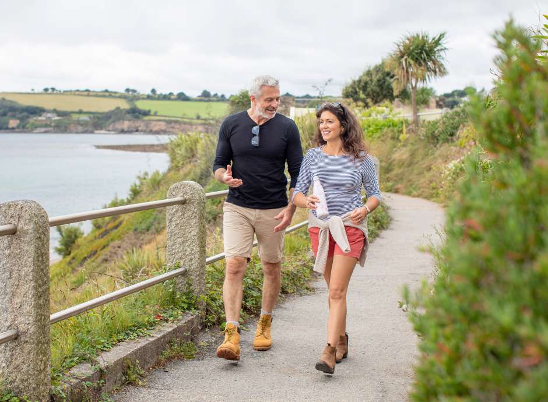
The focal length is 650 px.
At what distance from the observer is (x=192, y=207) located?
5.79m

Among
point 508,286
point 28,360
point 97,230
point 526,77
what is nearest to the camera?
point 508,286

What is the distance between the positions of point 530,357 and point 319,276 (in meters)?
7.31

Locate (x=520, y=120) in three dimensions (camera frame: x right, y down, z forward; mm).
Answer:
(682, -222, 1796)

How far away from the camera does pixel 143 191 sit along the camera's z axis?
2797 cm

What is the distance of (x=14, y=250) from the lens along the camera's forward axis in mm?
3811

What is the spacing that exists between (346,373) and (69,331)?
212 cm

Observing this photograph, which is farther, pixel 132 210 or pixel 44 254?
pixel 132 210

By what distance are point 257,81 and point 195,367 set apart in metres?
2.35

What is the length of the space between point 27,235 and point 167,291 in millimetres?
2212

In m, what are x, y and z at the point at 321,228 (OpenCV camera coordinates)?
(0.36, 0.21, 4.93)

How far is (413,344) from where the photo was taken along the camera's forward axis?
5816 mm

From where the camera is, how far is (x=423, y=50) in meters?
33.6

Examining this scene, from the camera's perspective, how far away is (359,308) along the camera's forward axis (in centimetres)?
721

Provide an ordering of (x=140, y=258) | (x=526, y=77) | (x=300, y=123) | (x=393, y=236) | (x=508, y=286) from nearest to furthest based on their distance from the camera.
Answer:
(x=508, y=286)
(x=526, y=77)
(x=140, y=258)
(x=393, y=236)
(x=300, y=123)

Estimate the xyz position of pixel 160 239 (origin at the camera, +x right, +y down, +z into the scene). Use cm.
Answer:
(-286, 98, 1641)

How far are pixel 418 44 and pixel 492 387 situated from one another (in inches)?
1325

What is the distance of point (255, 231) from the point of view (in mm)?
5570

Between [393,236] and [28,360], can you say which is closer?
[28,360]

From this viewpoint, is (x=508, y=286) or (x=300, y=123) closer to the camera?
(x=508, y=286)

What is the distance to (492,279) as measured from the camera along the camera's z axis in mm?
1584

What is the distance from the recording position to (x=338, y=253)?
4883mm

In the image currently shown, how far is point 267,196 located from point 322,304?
2.23 m
